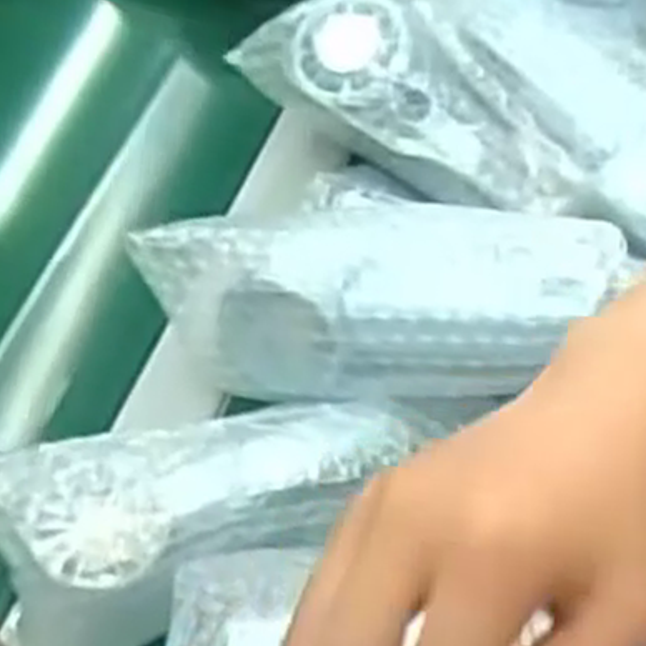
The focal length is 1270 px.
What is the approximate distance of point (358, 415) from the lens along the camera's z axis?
49.2cm

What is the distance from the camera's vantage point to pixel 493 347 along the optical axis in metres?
0.47

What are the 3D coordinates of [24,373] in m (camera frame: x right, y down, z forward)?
(-0.136, 0.023, 0.576)

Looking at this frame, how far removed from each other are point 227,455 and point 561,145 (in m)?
0.19

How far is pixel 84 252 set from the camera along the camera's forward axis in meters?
0.57

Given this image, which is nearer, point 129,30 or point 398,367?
point 398,367

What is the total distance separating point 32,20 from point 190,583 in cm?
45.2

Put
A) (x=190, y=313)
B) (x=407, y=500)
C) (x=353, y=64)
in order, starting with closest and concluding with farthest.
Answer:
(x=407, y=500) < (x=190, y=313) < (x=353, y=64)

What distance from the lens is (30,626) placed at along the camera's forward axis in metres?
0.48

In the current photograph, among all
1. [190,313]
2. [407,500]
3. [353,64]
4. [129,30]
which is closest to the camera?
[407,500]

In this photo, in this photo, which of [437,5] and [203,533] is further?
[437,5]

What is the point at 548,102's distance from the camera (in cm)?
54.6

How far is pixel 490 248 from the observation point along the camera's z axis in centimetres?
46.6

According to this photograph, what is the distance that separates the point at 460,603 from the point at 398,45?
1.122 feet

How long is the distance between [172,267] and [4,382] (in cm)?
12.2

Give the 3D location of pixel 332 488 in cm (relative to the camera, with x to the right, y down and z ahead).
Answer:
(0.3, 6.0, 46.3)

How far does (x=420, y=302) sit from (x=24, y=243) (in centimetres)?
50.1

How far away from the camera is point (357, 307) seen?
48.6 cm

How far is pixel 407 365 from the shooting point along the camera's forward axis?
1.587 ft

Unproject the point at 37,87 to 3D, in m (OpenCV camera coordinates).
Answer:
(-0.186, -0.154, 0.815)

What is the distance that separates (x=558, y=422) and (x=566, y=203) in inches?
9.43

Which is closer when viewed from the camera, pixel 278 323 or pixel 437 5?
pixel 278 323

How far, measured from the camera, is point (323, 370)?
500 mm
